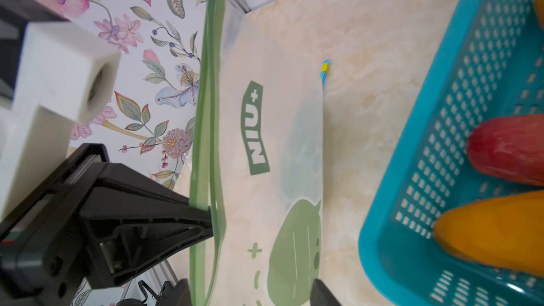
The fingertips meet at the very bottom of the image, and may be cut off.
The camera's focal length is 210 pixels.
claw tip to the smooth yellow-orange mango at [498, 232] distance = 17.4 cm.
